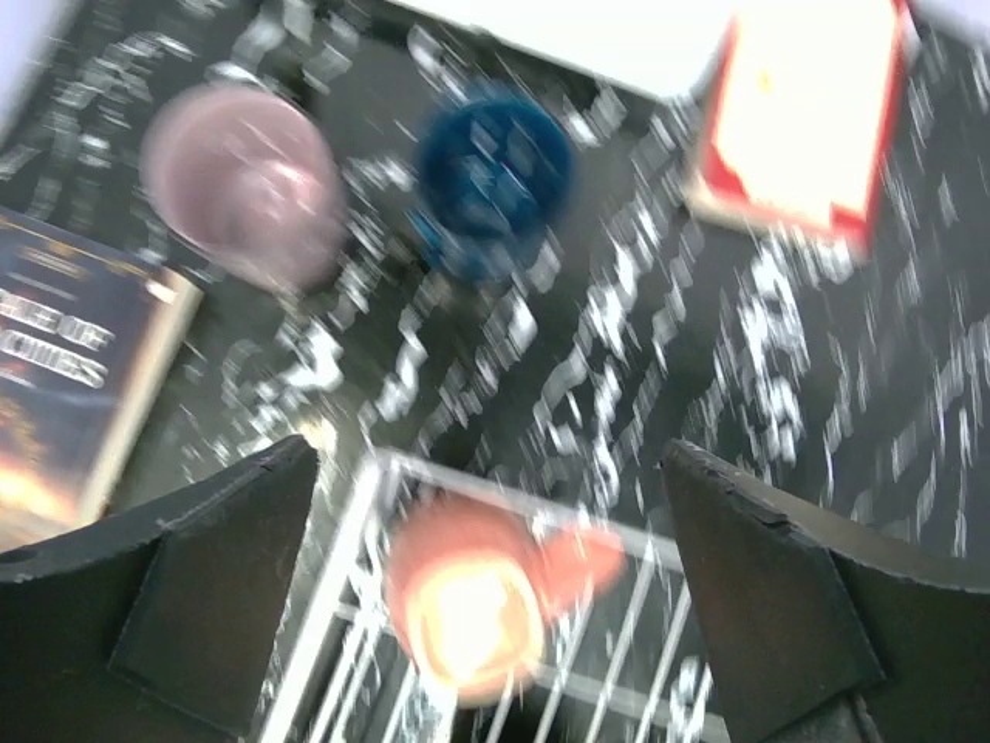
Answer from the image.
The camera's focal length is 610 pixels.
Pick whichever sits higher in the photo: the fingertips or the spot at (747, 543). the fingertips
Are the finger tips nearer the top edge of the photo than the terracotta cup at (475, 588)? yes
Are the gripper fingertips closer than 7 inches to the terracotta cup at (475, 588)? yes
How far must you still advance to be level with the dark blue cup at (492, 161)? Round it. approx. 9 inches
